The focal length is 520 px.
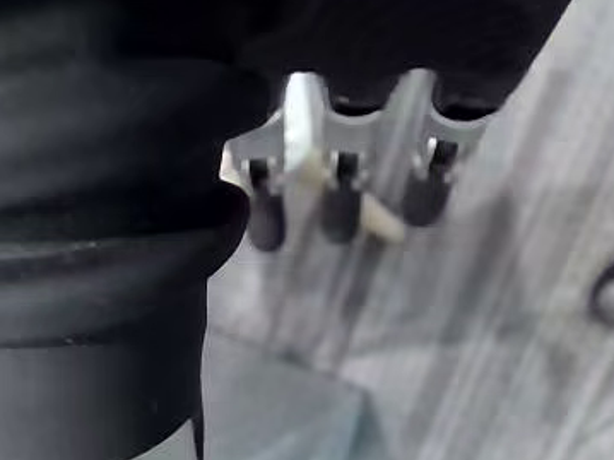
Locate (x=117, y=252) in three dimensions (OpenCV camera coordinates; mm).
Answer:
(-19, 2, 53)

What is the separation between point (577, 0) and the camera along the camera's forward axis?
54.0 cm

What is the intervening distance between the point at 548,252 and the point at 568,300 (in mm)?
55

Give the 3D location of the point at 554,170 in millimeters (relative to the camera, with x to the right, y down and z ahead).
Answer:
(258, -61, 537)

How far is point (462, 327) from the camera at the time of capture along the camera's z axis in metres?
0.565

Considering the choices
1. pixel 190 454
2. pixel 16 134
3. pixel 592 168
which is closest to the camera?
pixel 16 134

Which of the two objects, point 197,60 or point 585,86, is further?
point 585,86

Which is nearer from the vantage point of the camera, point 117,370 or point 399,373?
point 117,370

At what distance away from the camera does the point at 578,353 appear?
0.516m

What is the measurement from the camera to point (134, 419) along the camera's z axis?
6.0cm

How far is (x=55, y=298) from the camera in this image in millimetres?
50

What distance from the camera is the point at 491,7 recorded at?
2.79 inches

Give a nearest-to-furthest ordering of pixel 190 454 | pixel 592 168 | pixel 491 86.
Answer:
pixel 190 454, pixel 491 86, pixel 592 168

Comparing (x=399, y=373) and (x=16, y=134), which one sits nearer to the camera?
(x=16, y=134)

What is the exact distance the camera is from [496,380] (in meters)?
0.547

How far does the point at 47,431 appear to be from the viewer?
0.056m

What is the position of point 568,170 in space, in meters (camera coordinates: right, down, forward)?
(0.270, -0.061, 0.532)

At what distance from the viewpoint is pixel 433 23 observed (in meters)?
0.073

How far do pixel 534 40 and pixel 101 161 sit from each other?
70 millimetres

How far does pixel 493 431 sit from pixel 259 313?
32.0cm

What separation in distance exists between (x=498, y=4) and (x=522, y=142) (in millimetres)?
527
